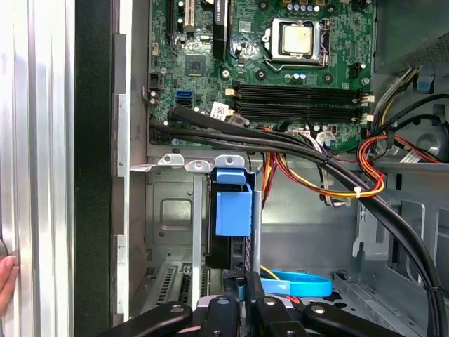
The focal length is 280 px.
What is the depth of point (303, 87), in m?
0.302
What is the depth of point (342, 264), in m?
0.335
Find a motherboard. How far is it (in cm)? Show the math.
Pixel: (250, 63)
Edges: (149, 70), (370, 75)
Size in the image = √((370 − 149)² + (75 − 70)²) = 221 px
Physical size ≈ 24.5 cm
Distance from the camera = focal length × physical size / size in the image = 280 × 24.5 / 221 = 31.0 cm
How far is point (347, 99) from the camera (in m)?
0.303
